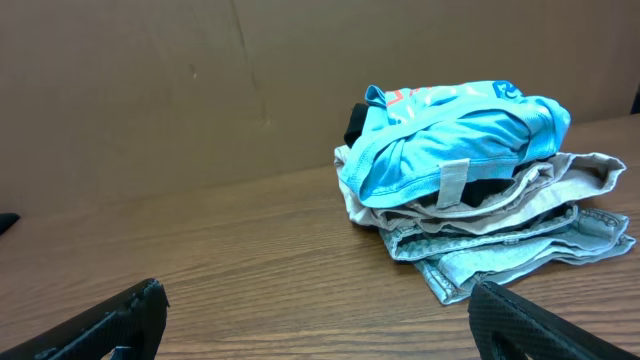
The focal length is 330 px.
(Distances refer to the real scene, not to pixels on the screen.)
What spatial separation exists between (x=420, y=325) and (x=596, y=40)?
0.57 m

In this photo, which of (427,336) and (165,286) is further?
(165,286)

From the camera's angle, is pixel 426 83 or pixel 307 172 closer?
pixel 426 83

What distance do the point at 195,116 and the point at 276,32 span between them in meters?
0.21

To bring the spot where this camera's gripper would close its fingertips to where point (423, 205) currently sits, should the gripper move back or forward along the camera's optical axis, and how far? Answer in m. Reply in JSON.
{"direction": "forward", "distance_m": 0.219}

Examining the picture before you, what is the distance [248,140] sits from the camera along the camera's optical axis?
617 millimetres

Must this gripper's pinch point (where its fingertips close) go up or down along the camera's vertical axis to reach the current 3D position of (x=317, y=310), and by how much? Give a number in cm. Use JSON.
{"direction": "down", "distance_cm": 9.8}

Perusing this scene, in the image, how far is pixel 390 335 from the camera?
28.3 cm

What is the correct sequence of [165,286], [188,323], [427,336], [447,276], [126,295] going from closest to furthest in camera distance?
[126,295], [427,336], [447,276], [188,323], [165,286]

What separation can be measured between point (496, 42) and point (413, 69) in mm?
138

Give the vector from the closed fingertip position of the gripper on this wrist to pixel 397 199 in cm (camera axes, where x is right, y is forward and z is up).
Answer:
(7.8, 21.9, 1.5)

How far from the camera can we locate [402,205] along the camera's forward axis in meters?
0.33

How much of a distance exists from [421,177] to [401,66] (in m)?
0.32

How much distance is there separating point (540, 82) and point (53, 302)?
823 millimetres

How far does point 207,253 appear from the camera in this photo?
0.46m

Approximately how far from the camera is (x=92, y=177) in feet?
2.19

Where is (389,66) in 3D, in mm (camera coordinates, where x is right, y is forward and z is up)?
(122, 546, 189)

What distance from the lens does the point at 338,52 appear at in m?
0.54

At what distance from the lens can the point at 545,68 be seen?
0.55 m

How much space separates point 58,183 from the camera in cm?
67.9

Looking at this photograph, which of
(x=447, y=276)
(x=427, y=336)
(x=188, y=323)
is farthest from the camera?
(x=188, y=323)

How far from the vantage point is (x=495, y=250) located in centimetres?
30.8

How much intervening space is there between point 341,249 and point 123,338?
0.34 meters

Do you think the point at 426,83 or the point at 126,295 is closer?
the point at 126,295

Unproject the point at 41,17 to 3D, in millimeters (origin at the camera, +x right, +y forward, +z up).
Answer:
(-440, 513, 257)

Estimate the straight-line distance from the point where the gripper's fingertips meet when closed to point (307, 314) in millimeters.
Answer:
249

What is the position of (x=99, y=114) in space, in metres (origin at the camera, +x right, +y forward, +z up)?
(-0.404, 0.597, 0.119)
